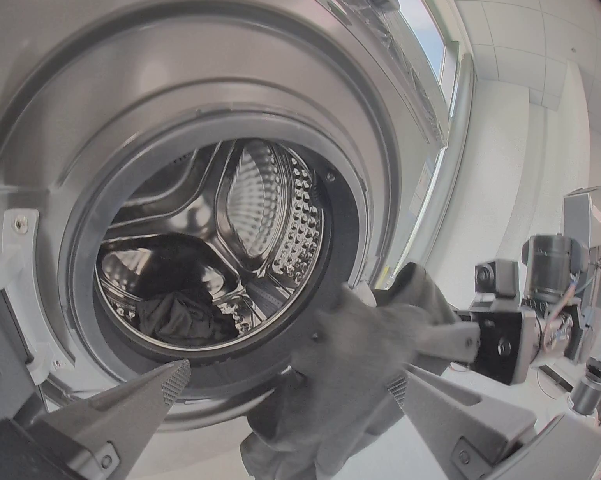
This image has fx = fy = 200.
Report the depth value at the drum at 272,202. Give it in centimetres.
~50.2 cm.
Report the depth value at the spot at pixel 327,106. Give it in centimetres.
~15.5 cm.
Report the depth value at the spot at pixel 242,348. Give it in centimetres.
~28.2 cm.
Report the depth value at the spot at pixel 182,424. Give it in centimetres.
~16.4 cm.
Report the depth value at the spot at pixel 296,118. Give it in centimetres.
~13.6 cm.
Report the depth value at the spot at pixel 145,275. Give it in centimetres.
~35.3 cm.
